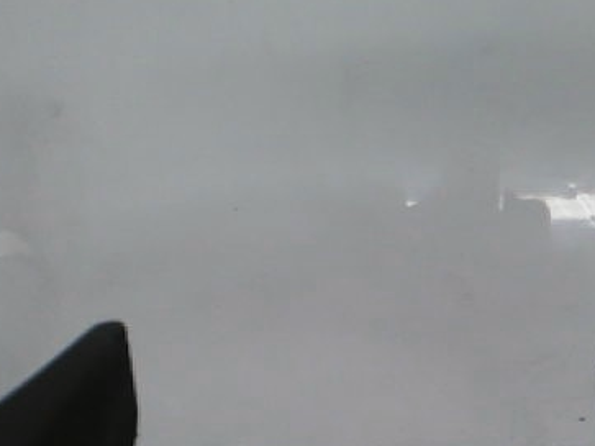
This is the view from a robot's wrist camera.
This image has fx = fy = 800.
Q1. How far does the camera sit from pixel (x=20, y=202)?
[A] 12.8 in
[B] 21.8 in
A1. A

Q2. What depth does the camera see pixel (x=233, y=435) at?
[A] 2.9 in
[B] 12.4 in
[C] 6.0 in
[D] 25.9 in
A2. B

Q3. Guess how far pixel (x=346, y=287) is from the lens.
[A] 6.4 in
[B] 11.9 in
[C] 22.1 in
A3. B

Q4. What's the distance to pixel (x=402, y=10) from the camera position?
[A] 11.3 in
[B] 22.2 in
A4. A

Q5. What's the distance to pixel (x=182, y=402) from the camera position?
[A] 31.8 in
[B] 20.0 in
[C] 50.7 in
[D] 12.6 in
A5. D

Q6. What distance separates pixel (x=182, y=402) from pixel (x=35, y=191)?
[A] 13.6 in
[B] 7.3 in
[C] 2.1 in
[D] 3.9 in
A6. D

Q7. From the camera, how far is pixel (x=590, y=328)?
[A] 11.2 in
[B] 45.9 in
[C] 22.7 in
[D] 92.9 in
A7. A

